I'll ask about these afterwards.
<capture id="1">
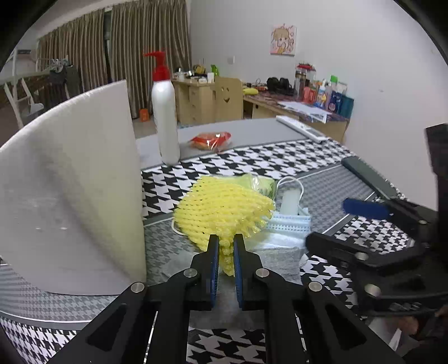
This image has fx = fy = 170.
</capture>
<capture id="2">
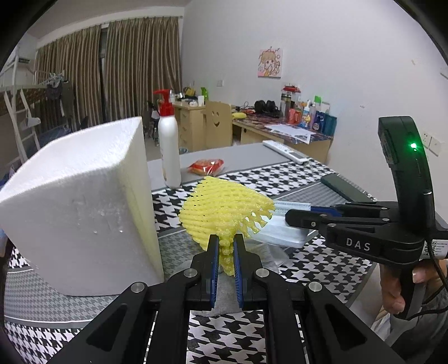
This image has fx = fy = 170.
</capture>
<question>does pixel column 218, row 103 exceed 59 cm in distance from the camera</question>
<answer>yes</answer>
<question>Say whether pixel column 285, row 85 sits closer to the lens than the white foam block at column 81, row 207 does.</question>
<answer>no</answer>
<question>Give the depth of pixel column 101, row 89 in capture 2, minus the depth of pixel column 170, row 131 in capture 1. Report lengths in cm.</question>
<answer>205.7 cm</answer>
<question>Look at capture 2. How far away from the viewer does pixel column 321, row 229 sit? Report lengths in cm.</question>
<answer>13.7 cm</answer>
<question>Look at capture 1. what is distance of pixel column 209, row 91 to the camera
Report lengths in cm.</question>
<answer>151.7 cm</answer>
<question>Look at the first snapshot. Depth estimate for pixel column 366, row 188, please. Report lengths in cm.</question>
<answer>27.3 cm</answer>
